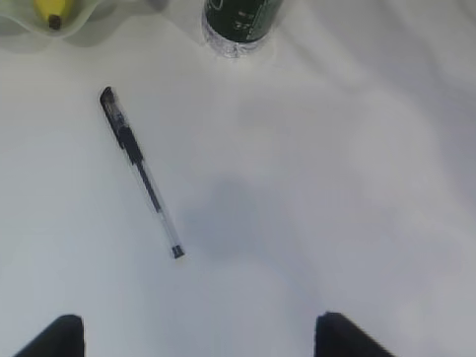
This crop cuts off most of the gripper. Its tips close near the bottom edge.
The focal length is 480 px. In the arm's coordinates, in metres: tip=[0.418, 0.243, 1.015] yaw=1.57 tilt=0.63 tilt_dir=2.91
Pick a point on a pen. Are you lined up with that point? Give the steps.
Pen: at (122, 130)
Spot straight below the gripper: (139, 343)
Offset right in the picture ≈ -0.020 m
Offset up in the picture ≈ 0.165 m
Picture right, in the arm's axes = (cos(yaw), sin(yaw)) = (cos(1.57), sin(1.57)) = (0.001, 1.000)
Picture up, in the arm's axes = (-sin(yaw), cos(yaw)) = (-1.000, 0.001)
Move = offset right × picture right + offset up × picture up = -0.020 × (0.001, 1.000) + 0.165 × (-1.000, 0.001) = (-0.165, -0.020) m
Target = tip + move = (0.418, 0.243) + (-0.165, -0.020) = (0.253, 0.223) m
Distance to move = √((-0.165)² + (-0.020)²) = 0.166 m
Lined up (within 0.02 m)? 0.166 ≥ 0.02, so no
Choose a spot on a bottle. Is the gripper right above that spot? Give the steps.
Bottle: at (236, 25)
Spot straight below the gripper: (139, 343)
Offset right in the picture ≈ 0.064 m
Offset up in the picture ≈ 0.243 m
Picture right, in the arm's axes = (cos(yaw), sin(yaw)) = (cos(1.57), sin(1.57)) = (0.001, 1.000)
Picture up, in the arm's axes = (-sin(yaw), cos(yaw)) = (-1.000, 0.001)
Move = offset right × picture right + offset up × picture up = 0.064 × (0.001, 1.000) + 0.243 × (-1.000, 0.001) = (-0.243, 0.064) m
Target = tip + move = (0.418, 0.243) + (-0.243, 0.064) = (0.175, 0.307) m
Distance to move = √((-0.243)² + 0.064²) = 0.251 m
Lined up (within 0.02 m)? 0.251 ≥ 0.02, so no
